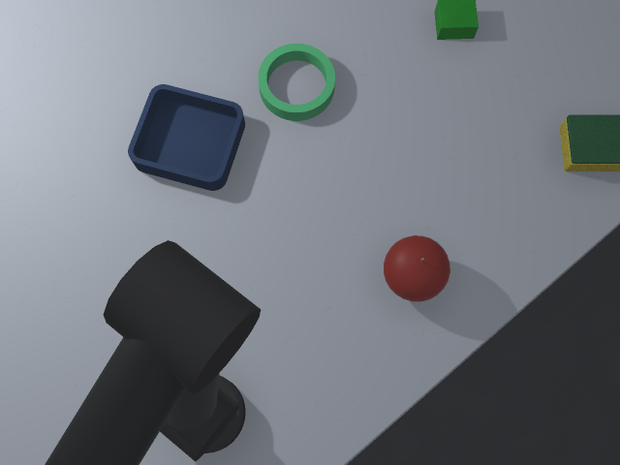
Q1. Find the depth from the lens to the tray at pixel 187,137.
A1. Approx. 0.868 metres

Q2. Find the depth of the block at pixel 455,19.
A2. Approx. 0.887 metres

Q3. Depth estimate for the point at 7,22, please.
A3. Approx. 0.919 metres

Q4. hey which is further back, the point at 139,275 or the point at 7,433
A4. The point at 7,433

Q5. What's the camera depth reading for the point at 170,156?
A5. Approx. 0.861 metres

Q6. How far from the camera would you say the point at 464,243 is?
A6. Approx. 0.832 metres

